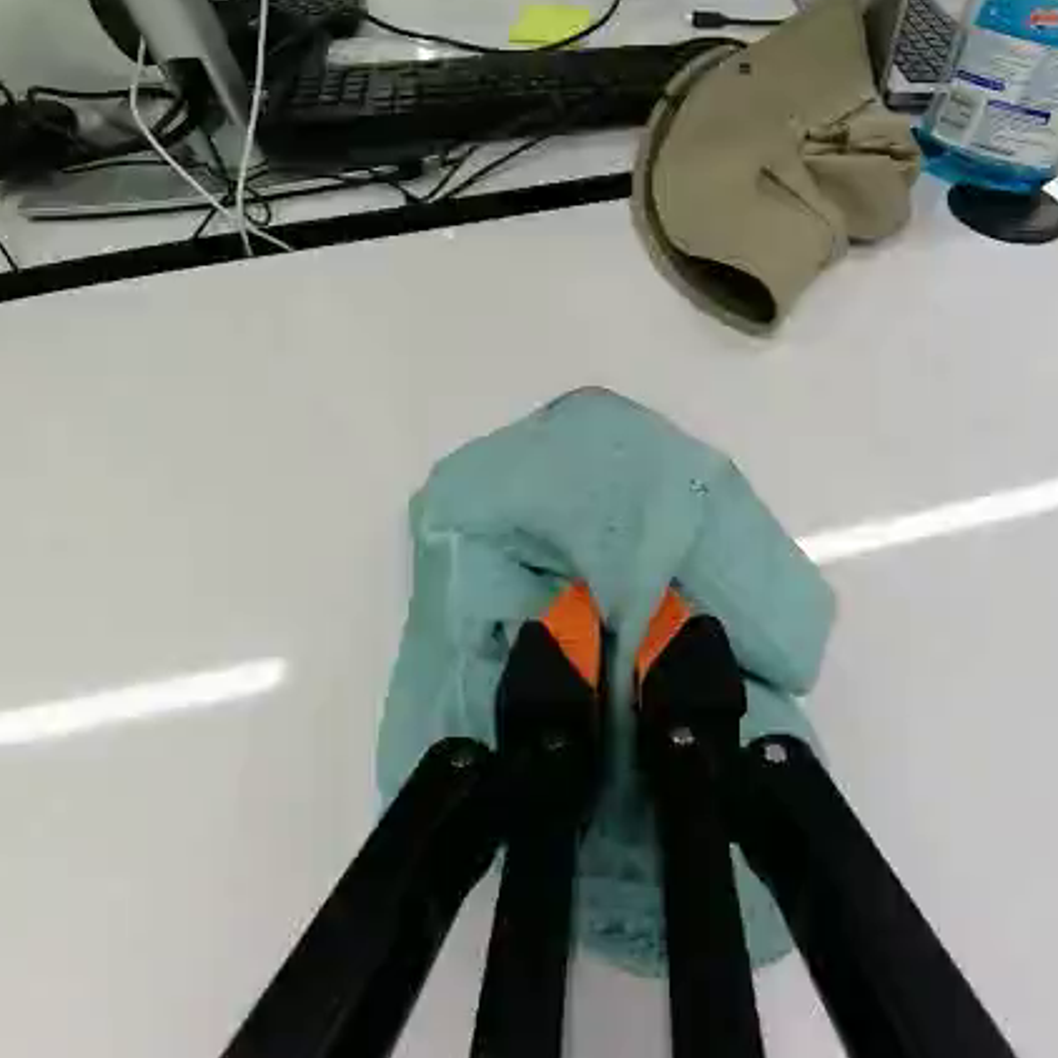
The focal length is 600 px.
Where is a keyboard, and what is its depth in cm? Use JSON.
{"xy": [374, 111], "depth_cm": 46.5}
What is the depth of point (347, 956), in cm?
8.7
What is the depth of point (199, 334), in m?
0.386
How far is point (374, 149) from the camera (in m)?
0.478
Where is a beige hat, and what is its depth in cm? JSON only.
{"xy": [775, 161], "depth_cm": 43.2}
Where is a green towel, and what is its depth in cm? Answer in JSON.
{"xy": [592, 490], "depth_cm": 16.1}
